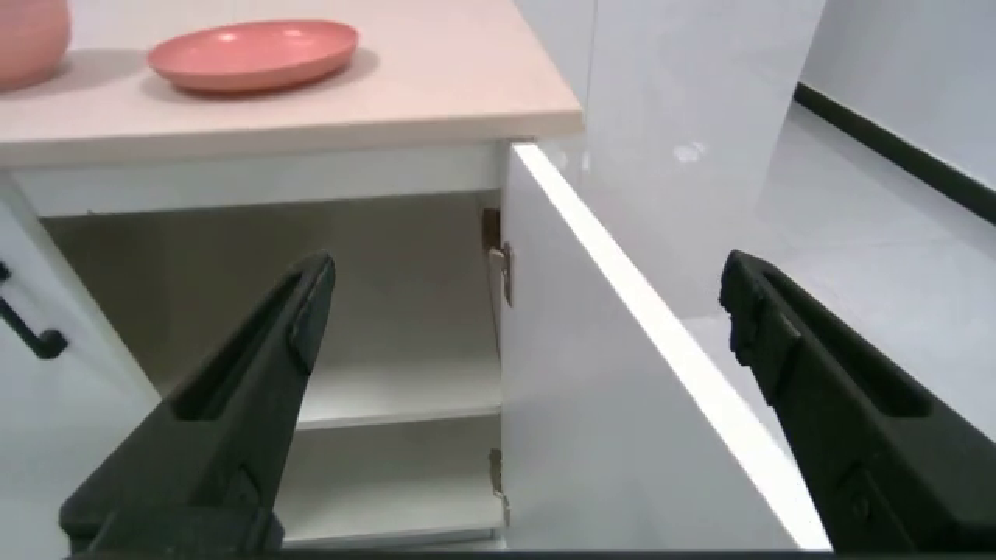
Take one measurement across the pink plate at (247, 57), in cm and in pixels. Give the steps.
Physical size ≈ 15.1 cm
Edge pixels: (152, 69), (356, 44)
Size in pixels = sqrt((356 - 152)^2 + (69 - 44)^2) = 206 px
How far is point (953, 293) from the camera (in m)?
1.172
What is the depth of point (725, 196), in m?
1.108
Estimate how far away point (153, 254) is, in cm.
79.9
